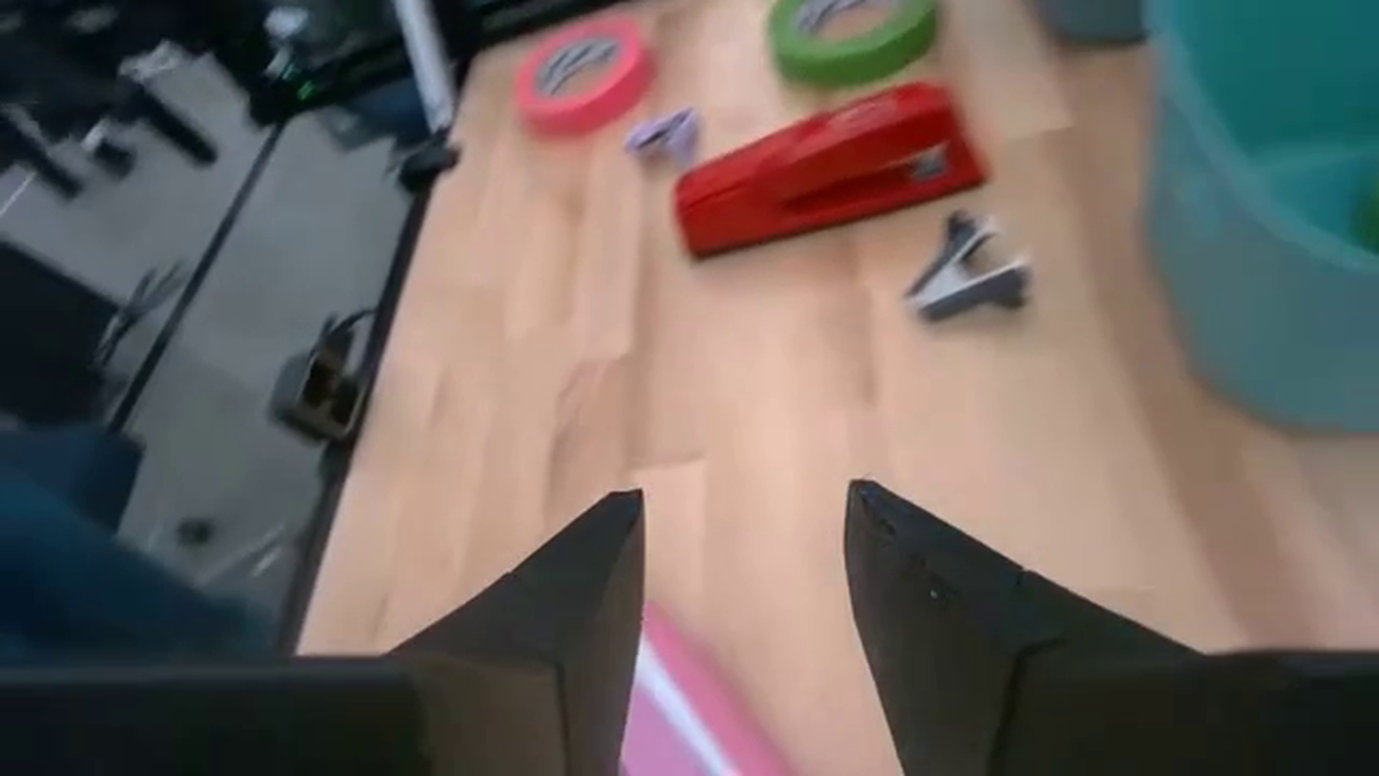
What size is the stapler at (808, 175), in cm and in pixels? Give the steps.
True size: about 16.6 cm
Edges: (677, 217), (962, 128)
Size in pixels = sqrt((962 - 677)^2 + (217 - 128)^2) = 299 px
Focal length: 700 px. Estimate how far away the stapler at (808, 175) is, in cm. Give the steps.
Depth = focal length * true size / size in pixels = 700 * 16.6 / 299 = 38.9 cm
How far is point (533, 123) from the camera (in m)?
0.572
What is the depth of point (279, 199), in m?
0.698
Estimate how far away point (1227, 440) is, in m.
0.291
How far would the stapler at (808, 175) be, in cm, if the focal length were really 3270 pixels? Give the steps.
Depth = focal length * true size / size in pixels = 3270 * 16.6 / 299 = 181.5 cm
